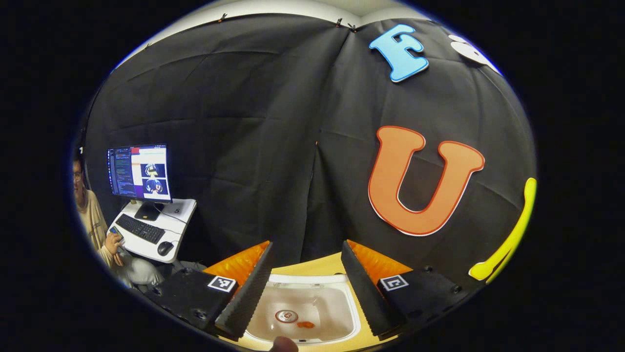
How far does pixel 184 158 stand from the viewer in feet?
1.777

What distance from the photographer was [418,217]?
1.021 ft

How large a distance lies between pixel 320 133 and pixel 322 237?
21.19 inches

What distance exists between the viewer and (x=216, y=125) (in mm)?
517

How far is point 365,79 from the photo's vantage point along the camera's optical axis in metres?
0.417

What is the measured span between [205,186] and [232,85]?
527 mm

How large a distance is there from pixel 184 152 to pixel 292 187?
0.554m

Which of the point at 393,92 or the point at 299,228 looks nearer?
the point at 393,92

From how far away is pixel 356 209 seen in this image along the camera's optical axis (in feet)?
1.648

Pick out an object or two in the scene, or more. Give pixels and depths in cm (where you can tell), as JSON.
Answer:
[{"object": "monitor", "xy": [139, 172]}, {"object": "small orange scrap", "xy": [306, 324]}, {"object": "pop can", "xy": [286, 316]}, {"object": "bin", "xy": [302, 284], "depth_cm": 23.3}, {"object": "person", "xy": [93, 220]}]

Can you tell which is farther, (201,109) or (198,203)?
(198,203)

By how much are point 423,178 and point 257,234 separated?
78.8 cm

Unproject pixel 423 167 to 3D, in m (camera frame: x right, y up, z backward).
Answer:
(0.265, 0.035, -0.305)

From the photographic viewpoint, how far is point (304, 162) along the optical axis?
2.096ft

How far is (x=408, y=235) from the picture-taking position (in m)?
0.331

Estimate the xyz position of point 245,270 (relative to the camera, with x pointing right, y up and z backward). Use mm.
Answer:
(-47, -71, -86)

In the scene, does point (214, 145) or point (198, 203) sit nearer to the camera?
point (214, 145)

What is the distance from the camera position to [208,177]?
24.13 inches
